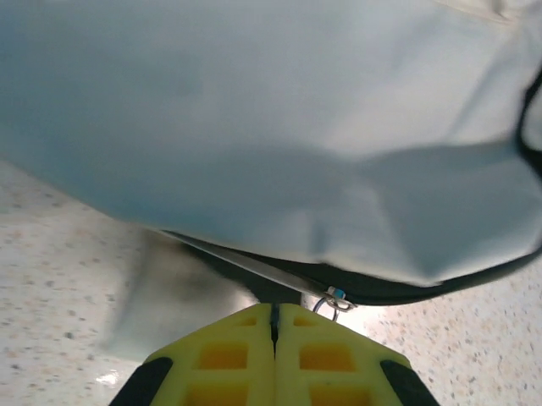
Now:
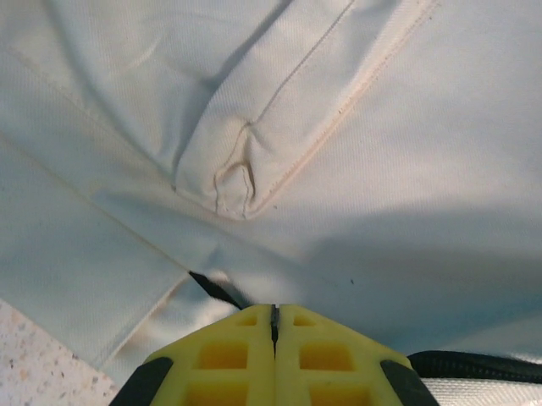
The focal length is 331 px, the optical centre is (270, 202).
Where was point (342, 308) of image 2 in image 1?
[308, 156]
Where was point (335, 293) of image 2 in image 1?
[306, 143]
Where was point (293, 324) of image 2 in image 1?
on the gripper
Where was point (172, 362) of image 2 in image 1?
on the gripper
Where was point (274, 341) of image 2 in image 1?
on the gripper
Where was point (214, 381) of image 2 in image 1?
on the gripper
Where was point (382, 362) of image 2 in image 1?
on the gripper
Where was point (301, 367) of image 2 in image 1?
on the gripper
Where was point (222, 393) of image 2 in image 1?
on the gripper
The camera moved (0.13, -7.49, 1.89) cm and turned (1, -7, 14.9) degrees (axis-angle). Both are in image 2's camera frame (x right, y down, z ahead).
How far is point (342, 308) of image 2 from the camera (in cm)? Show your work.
In image 1: (308, 156)
Lens distortion: small
Without the rotation = (308, 156) rotated by (-1, 7, -14.9) degrees = (336, 147)
Shift in y = 147 - 308 = -161 px
Pixels from centre = 147 - 202 = -55 px
Depth = (focal length * move down - pixels from centre * move ahead) / shift = (331 * (-7.49) - (-55) * 1.89) / (-161) = (-2479.19 - (-103.95)) / (-161) = -2375.24 / (-161) = 14.8 cm
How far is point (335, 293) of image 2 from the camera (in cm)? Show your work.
In image 1: (306, 143)
Lens distortion: small
Without the rotation = (306, 143) rotated by (-1, 7, -14.9) degrees = (331, 135)
Shift in y = 135 - 293 = -158 px
Pixels from centre = 135 - 202 = -67 px
Depth = (focal length * move down - pixels from centre * move ahead) / shift = (331 * (-7.49) - (-67) * 1.89) / (-158) = (-2479.19 - (-126.63)) / (-158) = -2352.56 / (-158) = 14.9 cm
